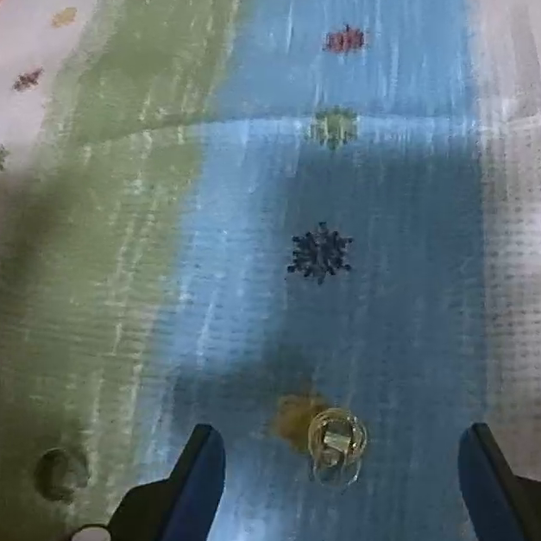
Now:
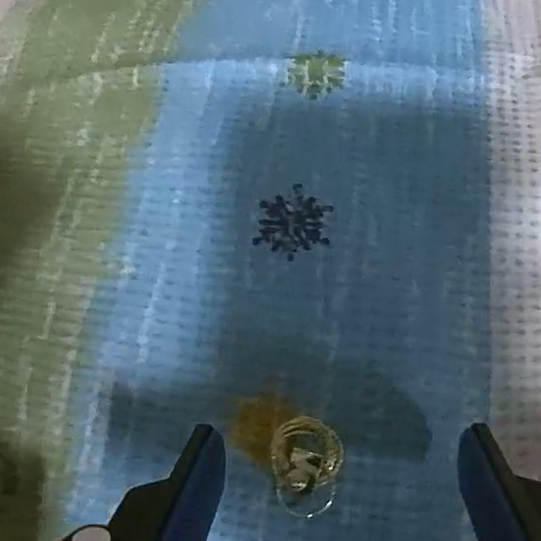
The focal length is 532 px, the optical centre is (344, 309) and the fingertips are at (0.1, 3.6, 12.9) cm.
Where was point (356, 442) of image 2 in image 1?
[377, 427]
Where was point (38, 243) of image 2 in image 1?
[104, 277]
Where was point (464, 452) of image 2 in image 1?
[466, 449]
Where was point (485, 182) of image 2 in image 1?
[477, 212]
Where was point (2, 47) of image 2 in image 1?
[56, 107]
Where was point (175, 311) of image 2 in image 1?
[226, 328]
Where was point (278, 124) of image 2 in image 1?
[304, 172]
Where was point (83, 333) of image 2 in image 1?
[148, 349]
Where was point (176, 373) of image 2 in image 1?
[228, 378]
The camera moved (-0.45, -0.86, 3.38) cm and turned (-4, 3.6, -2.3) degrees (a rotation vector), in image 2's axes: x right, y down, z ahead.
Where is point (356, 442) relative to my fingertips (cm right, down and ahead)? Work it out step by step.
Match in image 1: (377, 427)
Lens distortion: small
Without the rotation = (377, 427) rotated by (4, -3.6, 2.3) degrees = (339, 389)
Disparity in y = 389 - 442 = -53 px
Pixels from centre = 389 - 309 = 80 px
Depth = (focal length * move down - pixels from centre * move ahead) / disparity = (532 * (-0.86) - 80 * 3.38) / (-53) = (-457.52 - 270.4) / (-53) = -727.92 / (-53) = 13.7 cm
Right of the camera = (x - centre x) * depth / focal length = (356 - 344) * 13.7 / 532 = 0.3 cm
Down from the camera = (y - centre y) * depth / focal length = (442 - 309) * 13.7 / 532 = 3.4 cm
From the fingertips = (right, down, depth) - fingertips = (0.3, 3.4, 13.7) - (0.1, 3.6, 12.9) = (0.2, -0.2, 0.8) cm
Between the fingers? maybe
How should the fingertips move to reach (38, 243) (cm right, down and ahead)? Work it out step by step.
Match in image 1: (104, 277)
Lens distortion: too large to triangulate
Estimated depth ≈ 15.8 cm
Right of the camera ≈ -10.4 cm
Down from the camera ≈ -2.2 cm
From the fingertips = (right, down, depth) - fingertips = (-10.4, -2.2, 15.8) - (0.1, 3.6, 12.9) = (-10.5, -5.8, 2.9) cm
Between the fingers? no
